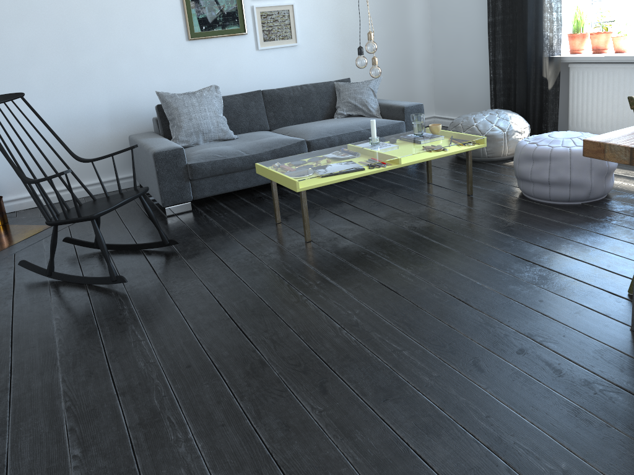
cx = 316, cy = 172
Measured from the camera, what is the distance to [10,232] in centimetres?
391

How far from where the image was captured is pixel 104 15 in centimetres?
452

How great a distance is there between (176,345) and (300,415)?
0.71 meters

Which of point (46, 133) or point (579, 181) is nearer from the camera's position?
point (579, 181)

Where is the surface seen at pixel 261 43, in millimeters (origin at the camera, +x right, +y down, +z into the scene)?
(-528, -1230, 5193)

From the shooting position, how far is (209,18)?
4931 millimetres

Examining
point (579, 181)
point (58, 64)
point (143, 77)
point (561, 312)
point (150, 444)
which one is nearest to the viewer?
point (150, 444)

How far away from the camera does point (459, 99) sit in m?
5.93

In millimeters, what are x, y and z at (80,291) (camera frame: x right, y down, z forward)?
(-1218, 615, 2811)

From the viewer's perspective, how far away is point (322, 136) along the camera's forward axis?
14.3ft

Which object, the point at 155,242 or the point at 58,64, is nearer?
the point at 155,242

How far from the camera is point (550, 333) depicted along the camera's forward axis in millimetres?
2037

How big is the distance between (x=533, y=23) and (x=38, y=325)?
432 centimetres

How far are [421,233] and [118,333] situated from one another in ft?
5.52

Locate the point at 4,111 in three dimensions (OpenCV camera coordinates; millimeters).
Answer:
(-2470, -481, 4302)

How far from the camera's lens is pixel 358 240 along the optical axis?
3.11 meters

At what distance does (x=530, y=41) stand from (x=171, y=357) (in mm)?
4039

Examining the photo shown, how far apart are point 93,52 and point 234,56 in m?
1.23

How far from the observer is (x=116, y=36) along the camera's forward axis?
4.59m

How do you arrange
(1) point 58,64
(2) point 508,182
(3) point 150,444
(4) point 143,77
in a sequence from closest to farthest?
(3) point 150,444 → (2) point 508,182 → (1) point 58,64 → (4) point 143,77

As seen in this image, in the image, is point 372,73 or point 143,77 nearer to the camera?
point 372,73

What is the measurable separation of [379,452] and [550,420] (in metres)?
0.52

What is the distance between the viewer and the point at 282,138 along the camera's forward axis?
4335mm
